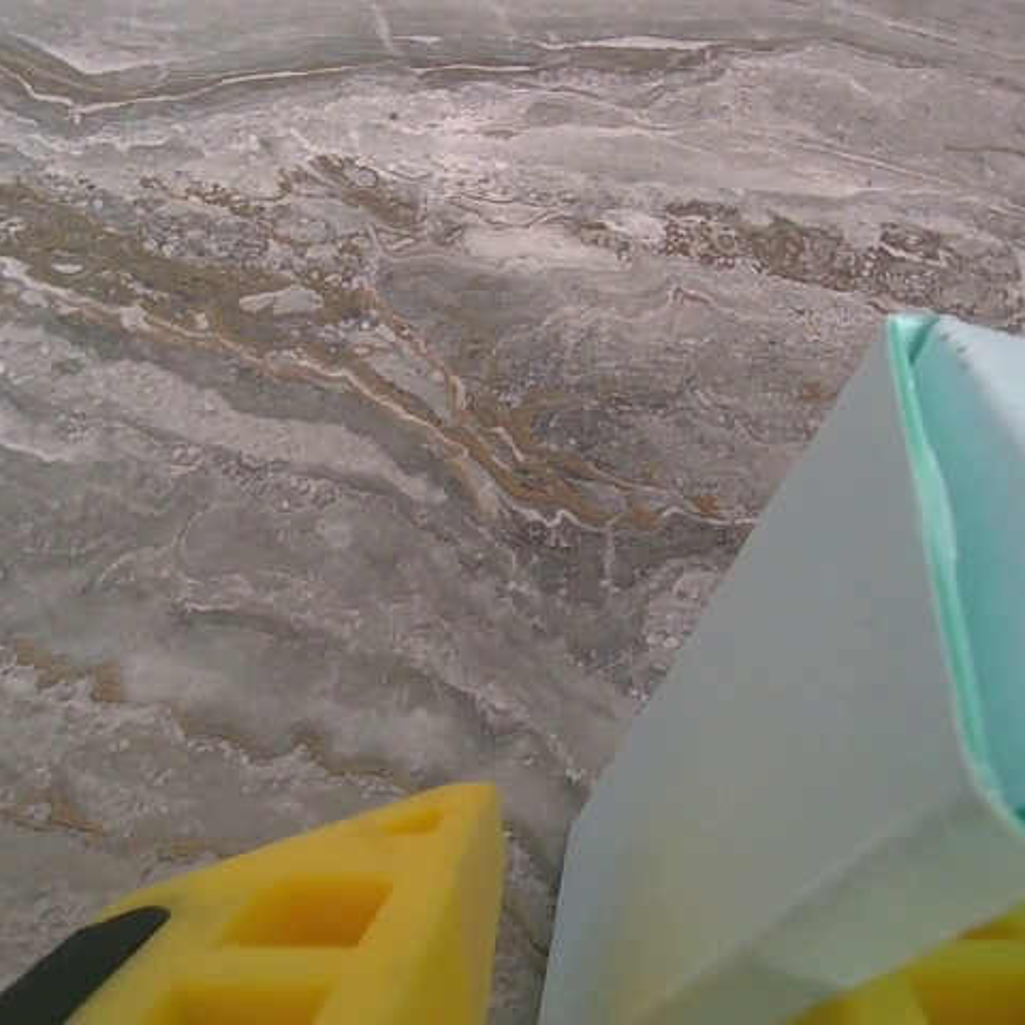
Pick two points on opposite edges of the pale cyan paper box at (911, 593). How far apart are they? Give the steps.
True size ≈ 4.8 cm
Opposite edges: (911, 319), (911, 957)
Size in pixels = 957 - 319 = 638 px
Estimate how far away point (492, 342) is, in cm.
18.7
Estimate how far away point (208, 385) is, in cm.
16.1
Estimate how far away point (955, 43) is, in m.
0.342
